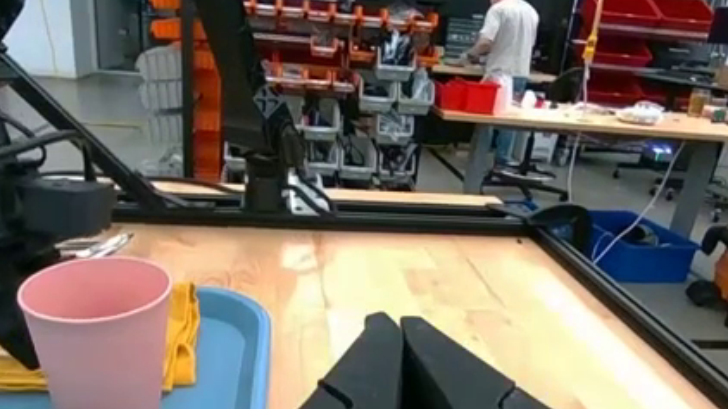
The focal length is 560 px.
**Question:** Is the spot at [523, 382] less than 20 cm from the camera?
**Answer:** No.

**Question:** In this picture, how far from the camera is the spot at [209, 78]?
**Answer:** 247 cm.

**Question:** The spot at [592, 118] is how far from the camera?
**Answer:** 252 cm.

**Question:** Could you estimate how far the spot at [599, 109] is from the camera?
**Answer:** 275 cm.

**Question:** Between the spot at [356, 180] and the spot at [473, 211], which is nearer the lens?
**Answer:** The spot at [473, 211].

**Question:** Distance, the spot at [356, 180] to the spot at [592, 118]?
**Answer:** 109 cm.

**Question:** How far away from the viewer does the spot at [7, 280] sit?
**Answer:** 33 cm.

